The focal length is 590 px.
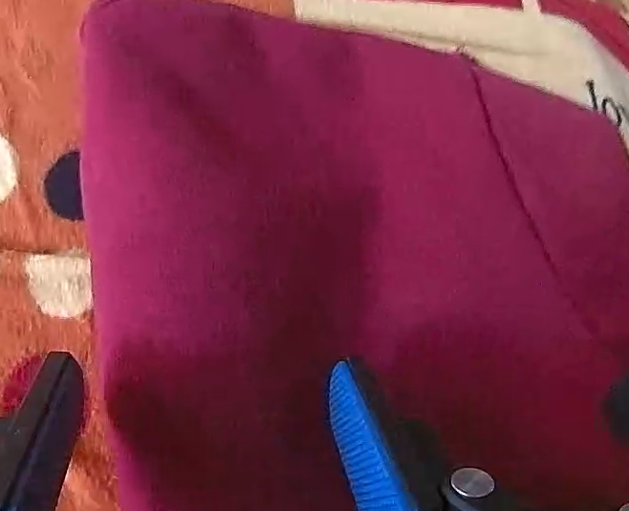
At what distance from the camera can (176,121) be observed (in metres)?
0.163

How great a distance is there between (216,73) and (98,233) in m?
0.065

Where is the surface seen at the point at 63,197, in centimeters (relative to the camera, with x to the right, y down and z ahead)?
(-9.2, -2.1, 20.3)

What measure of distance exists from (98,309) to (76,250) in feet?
0.204

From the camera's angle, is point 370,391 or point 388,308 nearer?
point 370,391

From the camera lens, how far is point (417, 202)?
0.173 meters

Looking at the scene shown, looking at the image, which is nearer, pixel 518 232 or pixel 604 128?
pixel 518 232

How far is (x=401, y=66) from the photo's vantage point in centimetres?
20.2

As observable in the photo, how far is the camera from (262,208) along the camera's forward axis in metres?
0.156

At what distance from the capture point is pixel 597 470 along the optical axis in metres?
0.140

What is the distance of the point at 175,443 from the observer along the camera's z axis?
0.402 feet

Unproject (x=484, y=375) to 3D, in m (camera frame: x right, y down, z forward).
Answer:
(0.045, 0.031, 0.149)

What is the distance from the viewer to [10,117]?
0.695ft

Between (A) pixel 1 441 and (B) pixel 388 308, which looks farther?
(B) pixel 388 308

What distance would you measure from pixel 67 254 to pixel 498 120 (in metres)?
0.156

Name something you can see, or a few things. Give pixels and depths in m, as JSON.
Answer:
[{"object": "maroon garment", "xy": [335, 217], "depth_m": 0.164}]

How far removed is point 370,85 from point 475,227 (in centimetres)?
6.1

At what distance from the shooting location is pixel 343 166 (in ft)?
0.571
